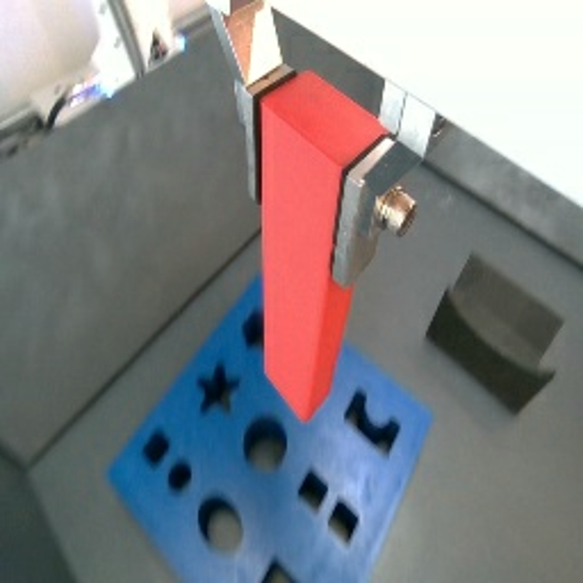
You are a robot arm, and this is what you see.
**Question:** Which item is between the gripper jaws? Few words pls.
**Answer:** the red block

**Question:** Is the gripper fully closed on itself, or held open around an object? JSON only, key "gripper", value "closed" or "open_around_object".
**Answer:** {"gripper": "open_around_object"}

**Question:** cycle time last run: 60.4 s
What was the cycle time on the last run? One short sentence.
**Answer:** The last run's cycle time was 60.4 s.

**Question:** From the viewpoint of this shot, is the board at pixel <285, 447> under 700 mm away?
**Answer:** Yes.

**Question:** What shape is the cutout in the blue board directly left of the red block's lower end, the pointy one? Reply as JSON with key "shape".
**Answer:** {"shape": "star"}

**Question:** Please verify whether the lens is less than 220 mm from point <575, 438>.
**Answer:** No.

